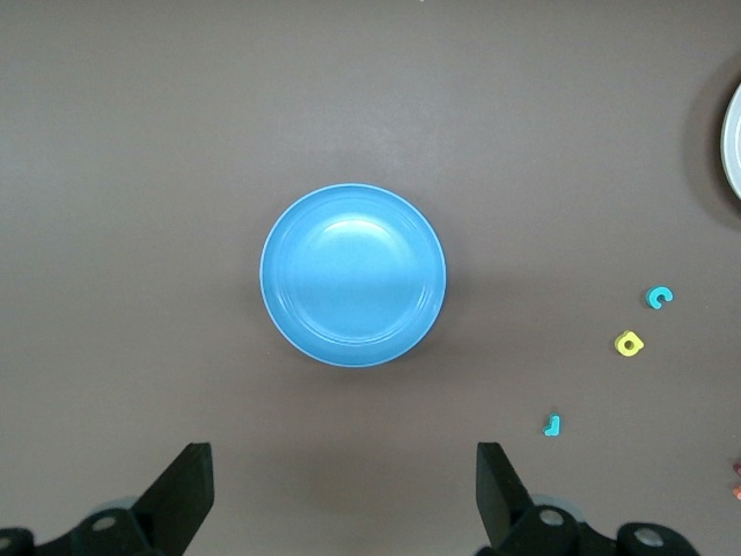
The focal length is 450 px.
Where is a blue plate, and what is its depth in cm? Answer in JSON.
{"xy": [353, 261], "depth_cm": 49.2}
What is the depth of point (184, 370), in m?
0.53
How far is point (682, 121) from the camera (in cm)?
46.0
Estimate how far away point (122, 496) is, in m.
0.56
